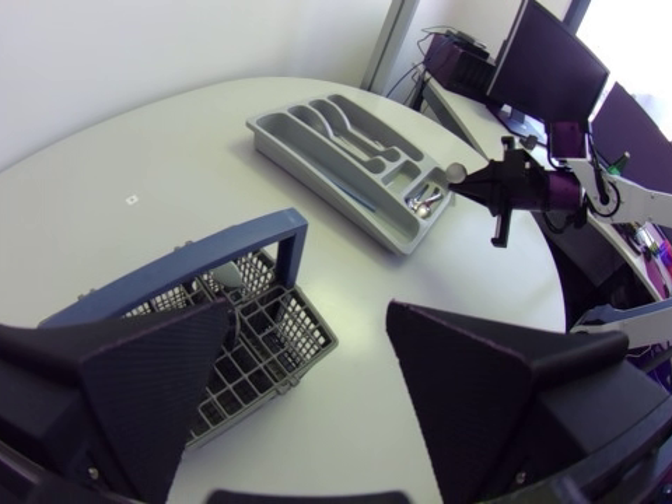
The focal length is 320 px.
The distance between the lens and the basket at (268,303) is 10 inches.
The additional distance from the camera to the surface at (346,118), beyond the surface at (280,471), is 17 inches.
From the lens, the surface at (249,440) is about 11 inches away.
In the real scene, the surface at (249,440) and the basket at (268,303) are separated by 6 inches, point to point.
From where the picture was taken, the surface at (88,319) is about 5 inches away.
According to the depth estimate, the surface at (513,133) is 44 inches from the camera.
